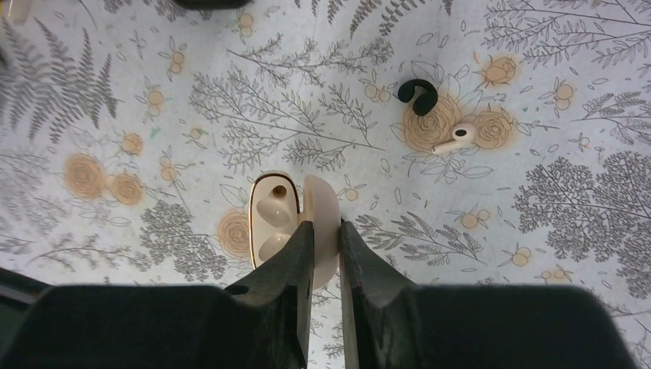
Operator: How far away from the viewer does the spot at pixel (170, 151) sit (inches)? Just the number.
Robot: 10.6
Operator: Say which is nearer to the lens: the spot at pixel (354, 111) or the spot at pixel (39, 160).
Robot: spot at pixel (354, 111)
Operator: Give the depth of the spot at pixel (275, 91) relative to the camera. Use inches. Just the number.
Robot: 9.8
Operator: What's the camera's distance to the spot at pixel (196, 222) (inches)? Just the number.
Robot: 10.9
